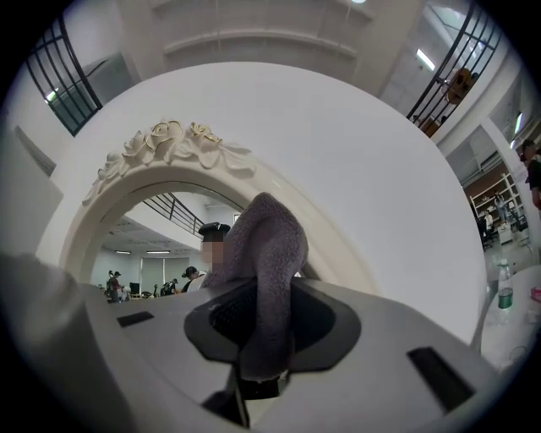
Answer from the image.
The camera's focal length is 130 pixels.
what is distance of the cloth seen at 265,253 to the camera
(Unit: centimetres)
9.3 cm
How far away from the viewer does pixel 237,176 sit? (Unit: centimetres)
11.9 cm
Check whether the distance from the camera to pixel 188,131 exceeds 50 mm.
yes
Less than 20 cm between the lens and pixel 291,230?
yes
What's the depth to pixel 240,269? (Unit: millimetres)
92 mm
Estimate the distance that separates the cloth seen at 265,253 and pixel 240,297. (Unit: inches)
1.4 in
